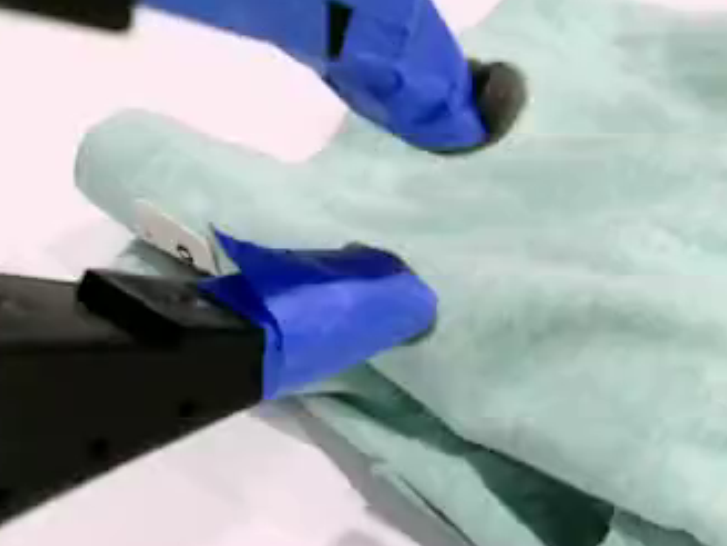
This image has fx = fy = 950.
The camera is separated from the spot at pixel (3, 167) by 0.251 metres.
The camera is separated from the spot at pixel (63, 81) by 0.289 metres.
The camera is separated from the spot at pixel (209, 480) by 0.161 metres.
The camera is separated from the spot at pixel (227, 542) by 0.150 metres.
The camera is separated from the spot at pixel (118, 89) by 0.282 metres.
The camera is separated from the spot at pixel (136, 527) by 0.155 metres.
